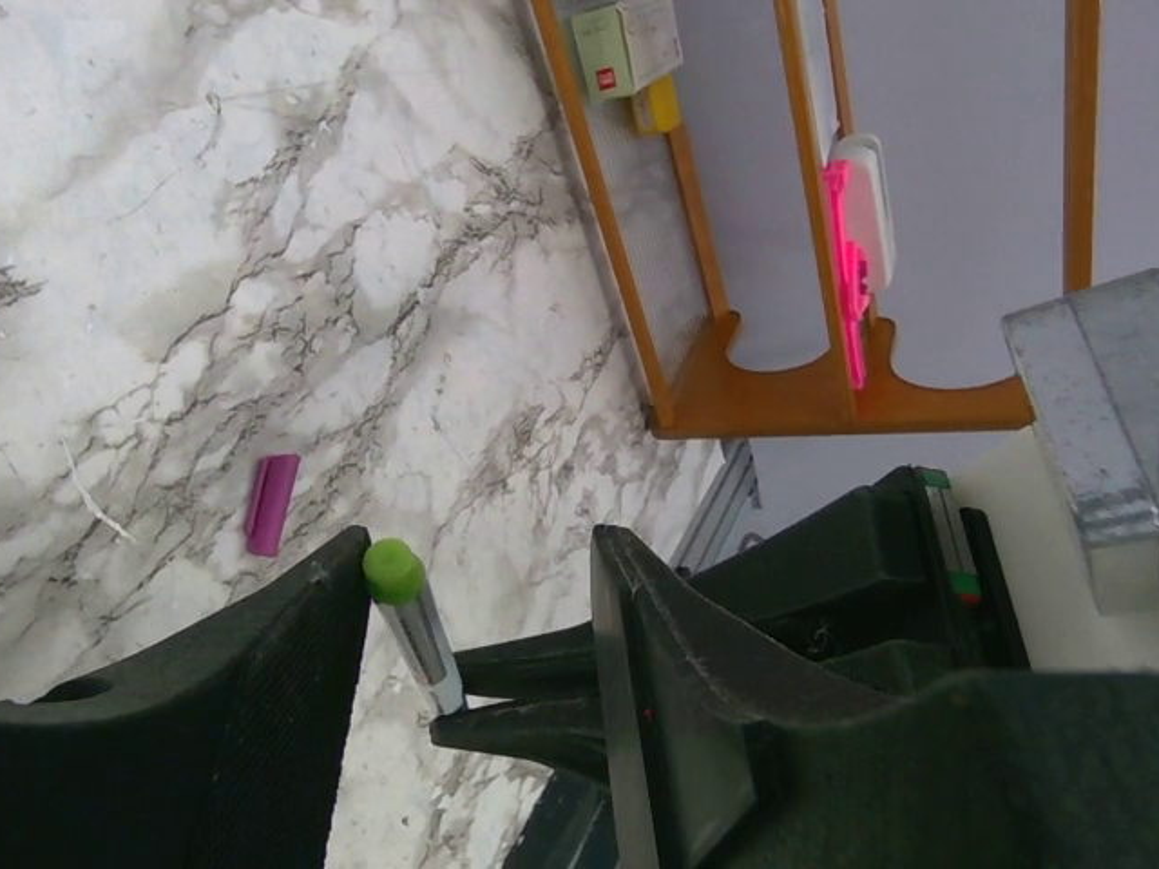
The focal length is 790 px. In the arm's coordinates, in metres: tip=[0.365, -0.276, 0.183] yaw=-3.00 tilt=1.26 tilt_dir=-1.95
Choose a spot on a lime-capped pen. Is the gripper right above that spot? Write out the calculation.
Lime-capped pen: pixel (392, 565)
Where the gripper would land: (29, 535)
Gap right in the picture ≈ -0.021 m (measured parallel to the ground, though from here the point appears right of the landing spot)
Gap up in the picture ≈ -0.003 m
Picture right, in the arm's axes = (cos(yaw), sin(yaw)) = (cos(-3.00), sin(-3.00)) = (-0.990, -0.141)
Picture up, in the arm's axes = (-sin(yaw), cos(yaw)) = (0.141, -0.990)
Move = gap right * picture right + gap up * picture up = -0.021 * (-0.990, -0.141) + (-0.003) * (0.141, -0.990) = (0.020, 0.006) m
Goal = tip + move = (0.365, -0.276) + (0.020, 0.006) = (0.385, -0.270) m
Length of the move = sqrt(0.020^2 + 0.006^2) = 0.021 m
Lined up (within 0.02 m)? 0.021 >= 0.02, so no
